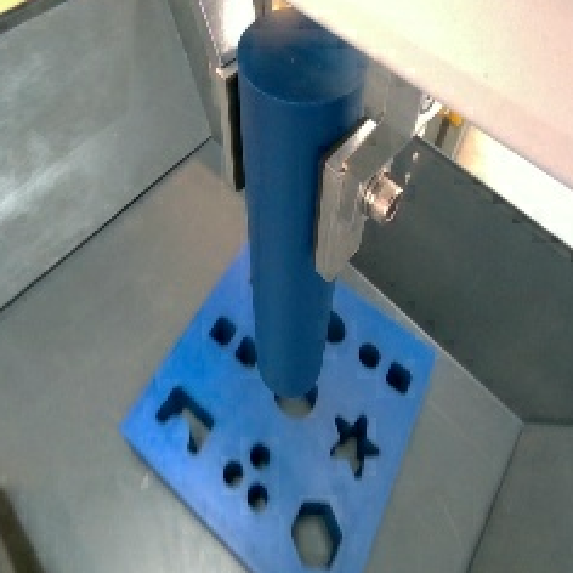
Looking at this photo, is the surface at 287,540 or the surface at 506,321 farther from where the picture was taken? Looks like the surface at 506,321.
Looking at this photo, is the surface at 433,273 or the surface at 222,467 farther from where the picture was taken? Looks like the surface at 433,273.
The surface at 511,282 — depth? 0.381 metres.
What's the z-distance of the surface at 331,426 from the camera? The depth is 0.361 metres.
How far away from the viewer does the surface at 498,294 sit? It's about 0.394 metres away.
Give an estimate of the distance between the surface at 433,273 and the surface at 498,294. Roughly 0.068 metres.
